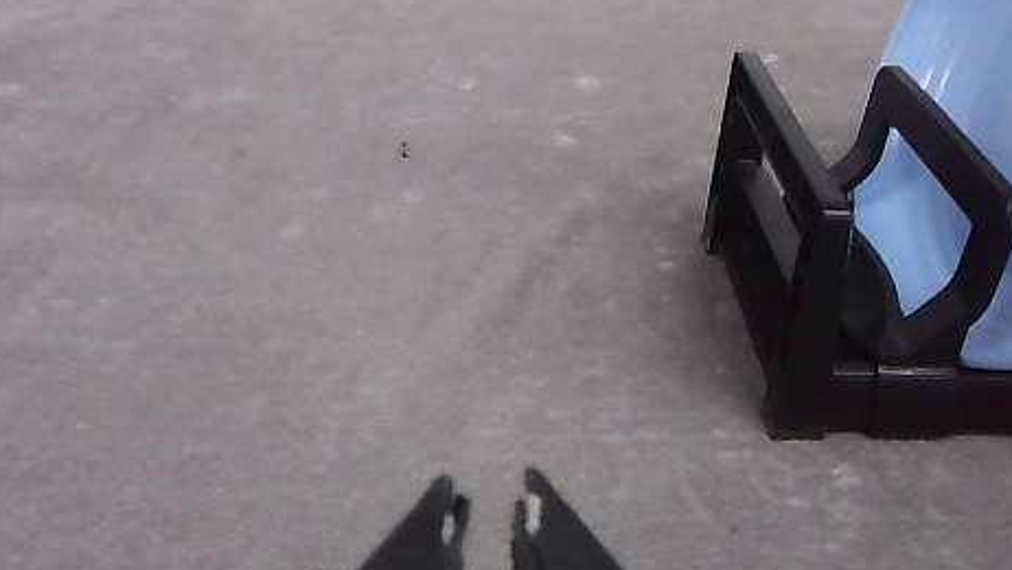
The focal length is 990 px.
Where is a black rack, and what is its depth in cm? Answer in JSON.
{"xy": [853, 365], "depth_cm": 30.3}
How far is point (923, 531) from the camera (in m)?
0.275
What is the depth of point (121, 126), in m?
0.490
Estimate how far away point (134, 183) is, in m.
0.440
